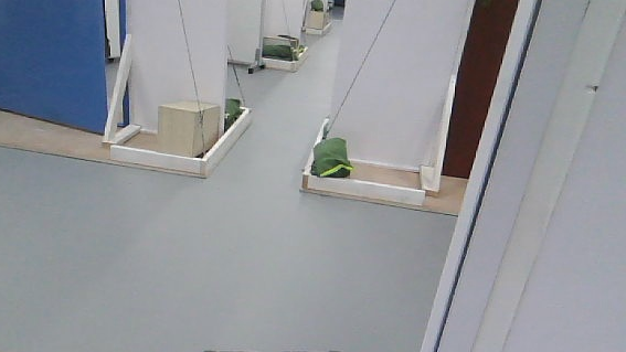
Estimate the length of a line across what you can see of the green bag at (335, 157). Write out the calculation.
True size ~ 16.8 cm
Endpoints: (314, 157), (347, 157)
Size in the image = 347 - 314 = 33 px
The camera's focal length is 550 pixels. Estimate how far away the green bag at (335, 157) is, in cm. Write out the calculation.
Depth = focal length * true size / size in the image = 550 * 16.8 / 33 = 280.0 cm
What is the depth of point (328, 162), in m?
2.75
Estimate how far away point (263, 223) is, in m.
2.42
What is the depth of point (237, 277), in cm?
201.0
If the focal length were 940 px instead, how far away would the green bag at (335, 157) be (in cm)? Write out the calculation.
Depth = focal length * true size / size in the image = 940 * 16.8 / 33 = 478.5 cm
